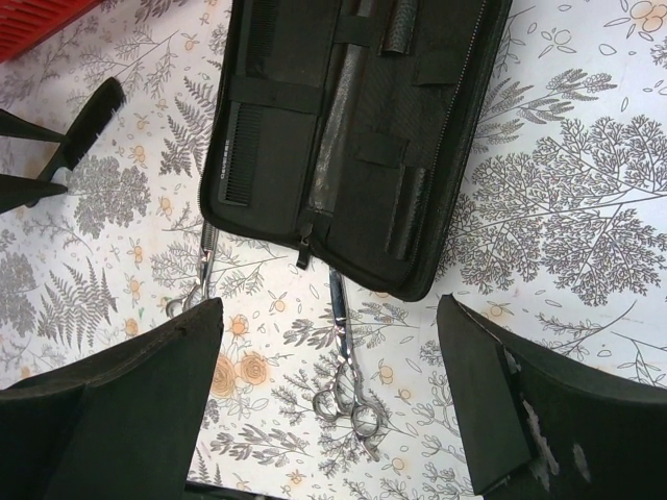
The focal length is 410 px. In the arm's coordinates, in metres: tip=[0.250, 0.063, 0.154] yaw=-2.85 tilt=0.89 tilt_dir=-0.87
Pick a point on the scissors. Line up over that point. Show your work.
Scissors: pixel (357, 406)
Where the gripper would land: (406, 276)
Offset right in the image ≈ -0.049 m
Offset up in the image ≈ -0.107 m
Image right, in the arm's axes = (cos(yaw), sin(yaw)) = (cos(-2.85), sin(-2.85)) = (-0.958, -0.287)
Image up, in the arm's axes = (-sin(yaw), cos(yaw)) = (0.287, -0.958)
Move = offset right × image right + offset up × image up = -0.049 × (-0.958, -0.287) + (-0.107) × (0.287, -0.958) = (0.016, 0.117) m
Goal = tip + move = (0.250, 0.063) + (0.016, 0.117) = (0.266, 0.180) m
Distance to move = √(0.016² + 0.117²) = 0.118 m
Already lined up (within 0.02 m)? 0.118 ≥ 0.02, so no
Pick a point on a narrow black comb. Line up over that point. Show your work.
Narrow black comb: pixel (240, 160)
Where the gripper would land: (406, 276)
Offset right in the image ≈ -0.143 m
Offset up in the image ≈ 0.080 m
Image right, in the arm's axes = (cos(yaw), sin(yaw)) = (cos(-2.85), sin(-2.85)) = (-0.958, -0.287)
Image up, in the arm's axes = (-sin(yaw), cos(yaw)) = (0.287, -0.958)
Move = offset right × image right + offset up × image up = -0.143 × (-0.958, -0.287) + 0.080 × (0.287, -0.958) = (0.160, -0.036) m
Goal = tip + move = (0.250, 0.063) + (0.160, -0.036) = (0.410, 0.027) m
Distance to move = √(0.160² + (-0.036)²) = 0.164 m
Already lined up (within 0.02 m)? 0.164 ≥ 0.02, so no
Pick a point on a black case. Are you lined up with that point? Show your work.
Black case: pixel (350, 99)
Where the gripper would land: (406, 276)
Offset right in the image ≈ -0.050 m
Offset up in the image ≈ 0.114 m
Image right, in the arm's axes = (cos(yaw), sin(yaw)) = (cos(-2.85), sin(-2.85)) = (-0.958, -0.287)
Image up, in the arm's axes = (-sin(yaw), cos(yaw)) = (0.287, -0.958)
Move = offset right × image right + offset up × image up = -0.050 × (-0.958, -0.287) + 0.114 × (0.287, -0.958) = (0.081, -0.095) m
Goal = tip + move = (0.250, 0.063) + (0.081, -0.095) = (0.331, -0.032) m
Distance to move = √(0.081² + (-0.095)²) = 0.125 m
Lined up (within 0.02 m)? 0.125 ≥ 0.02, so no
